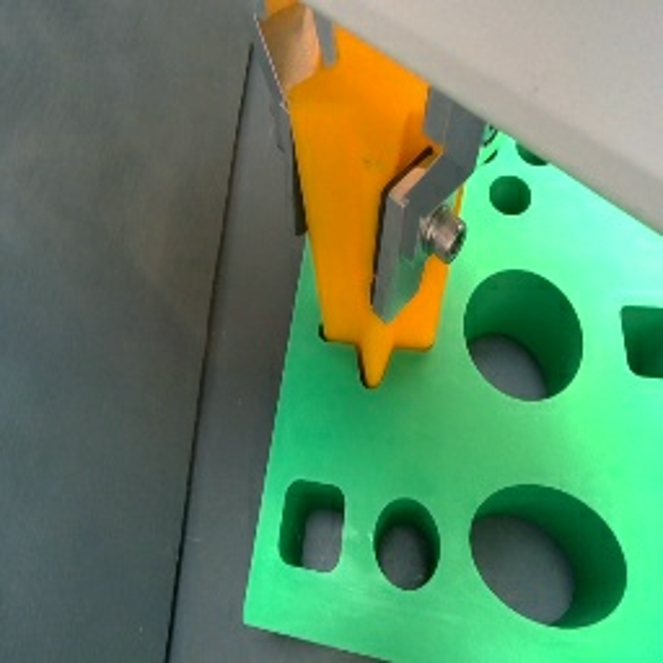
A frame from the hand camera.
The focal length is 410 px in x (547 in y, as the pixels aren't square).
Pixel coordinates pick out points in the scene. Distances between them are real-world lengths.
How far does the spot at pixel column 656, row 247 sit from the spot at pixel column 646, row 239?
approx 0.005 m
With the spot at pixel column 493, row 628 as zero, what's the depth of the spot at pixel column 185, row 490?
Something like 0.088 m.
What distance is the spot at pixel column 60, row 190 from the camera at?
About 0.228 m from the camera.
